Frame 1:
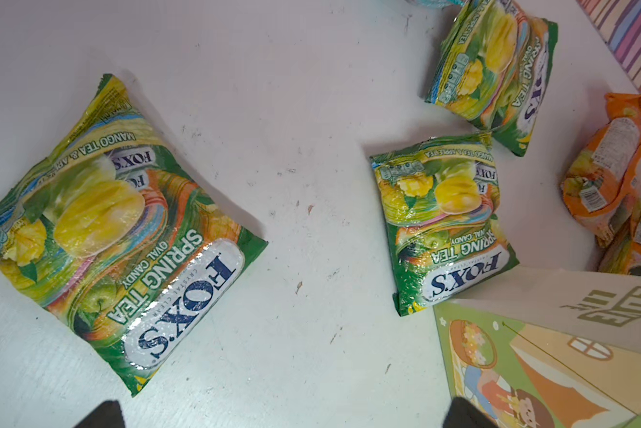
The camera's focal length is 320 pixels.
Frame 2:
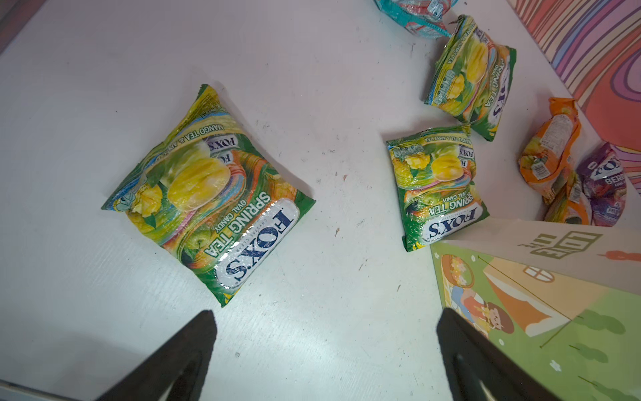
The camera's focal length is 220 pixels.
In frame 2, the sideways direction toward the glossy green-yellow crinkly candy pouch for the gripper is right.
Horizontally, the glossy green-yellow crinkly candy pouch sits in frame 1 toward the right.
